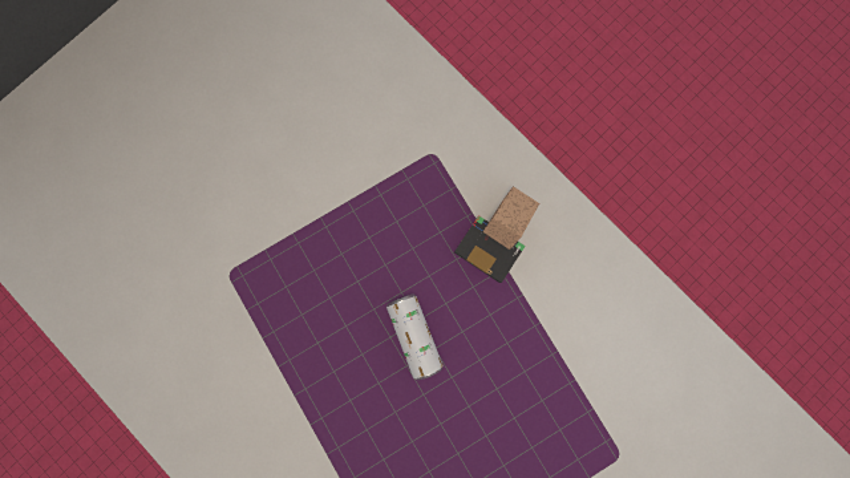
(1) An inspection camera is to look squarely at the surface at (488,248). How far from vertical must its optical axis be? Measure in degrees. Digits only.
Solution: 0
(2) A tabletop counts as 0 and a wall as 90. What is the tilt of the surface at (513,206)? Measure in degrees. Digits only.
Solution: 28
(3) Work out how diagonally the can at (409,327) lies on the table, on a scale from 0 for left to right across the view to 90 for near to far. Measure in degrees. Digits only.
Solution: 69
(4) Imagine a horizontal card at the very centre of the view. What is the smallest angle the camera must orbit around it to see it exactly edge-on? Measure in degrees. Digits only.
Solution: 84
